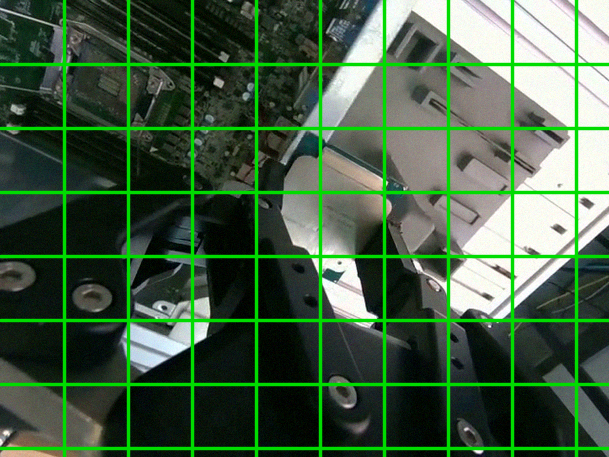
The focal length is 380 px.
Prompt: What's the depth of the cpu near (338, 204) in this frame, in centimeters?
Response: Approximately 14.2 centimetres.

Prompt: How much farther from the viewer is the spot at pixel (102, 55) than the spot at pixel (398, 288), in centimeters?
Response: Approximately 20.2 centimetres.

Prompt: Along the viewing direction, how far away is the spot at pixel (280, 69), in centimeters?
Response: Approximately 33.8 centimetres.

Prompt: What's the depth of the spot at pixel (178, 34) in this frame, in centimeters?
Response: Approximately 32.2 centimetres.

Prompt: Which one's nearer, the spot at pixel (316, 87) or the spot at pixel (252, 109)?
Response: The spot at pixel (316, 87).

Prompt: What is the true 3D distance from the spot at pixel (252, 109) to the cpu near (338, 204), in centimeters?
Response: Approximately 24.4 centimetres.

